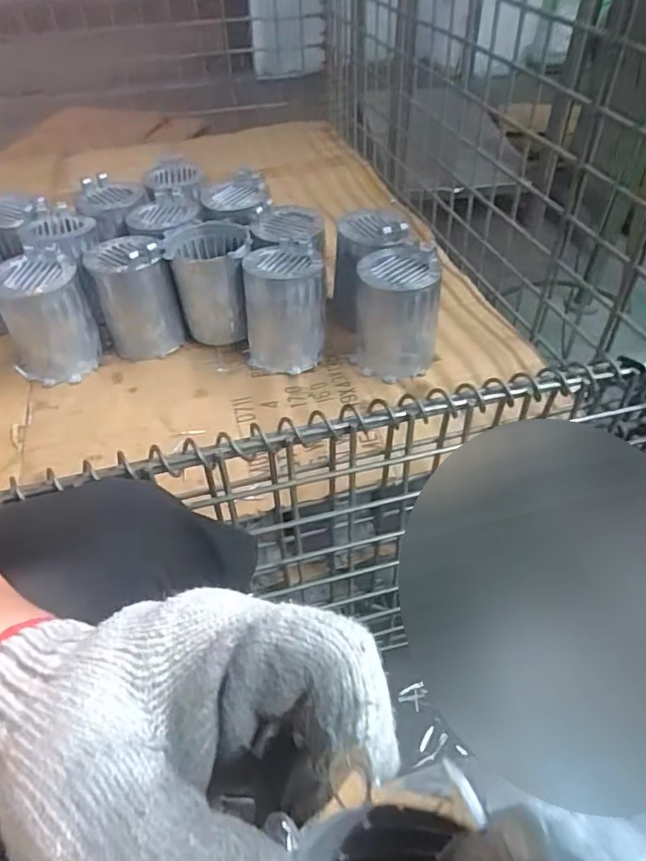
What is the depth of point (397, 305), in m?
0.552
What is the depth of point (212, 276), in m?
0.593
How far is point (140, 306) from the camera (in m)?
0.590
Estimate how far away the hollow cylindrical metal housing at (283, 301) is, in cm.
61.2
